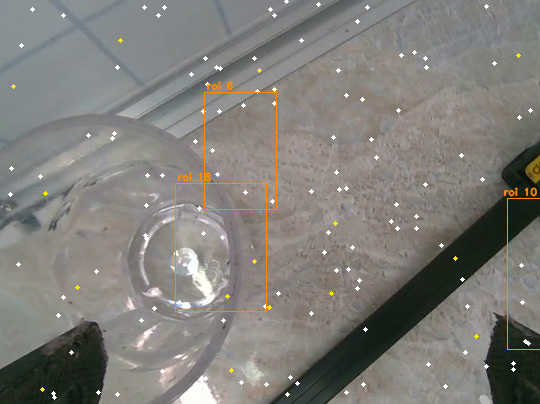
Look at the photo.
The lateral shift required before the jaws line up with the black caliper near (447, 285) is 6.7 cm to the right.
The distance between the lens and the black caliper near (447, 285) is 17.8 cm.
